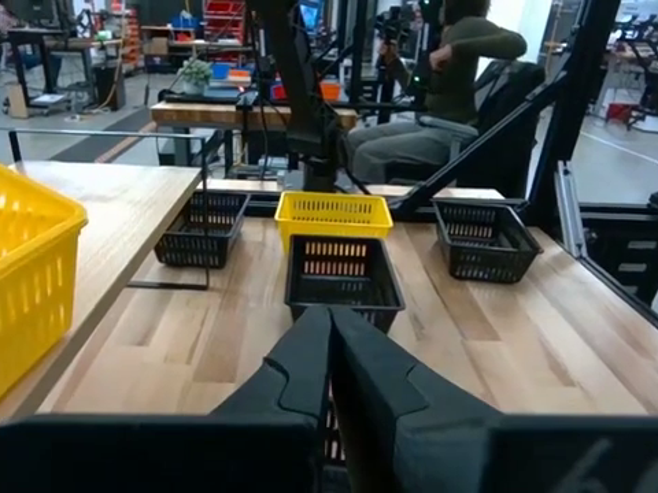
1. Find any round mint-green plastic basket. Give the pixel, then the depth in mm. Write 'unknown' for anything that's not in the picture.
unknown
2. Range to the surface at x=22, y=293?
170mm or so.
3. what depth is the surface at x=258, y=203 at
Roughly 749mm.
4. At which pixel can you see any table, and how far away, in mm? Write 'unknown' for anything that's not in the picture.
x=457, y=323, 500mm
